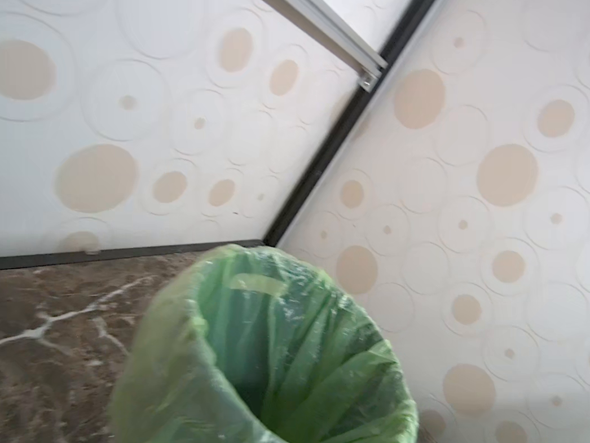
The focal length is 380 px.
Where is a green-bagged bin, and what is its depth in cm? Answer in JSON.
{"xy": [302, 407], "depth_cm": 38.8}
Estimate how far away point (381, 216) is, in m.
0.823
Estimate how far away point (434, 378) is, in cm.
81.2
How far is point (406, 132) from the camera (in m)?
0.776
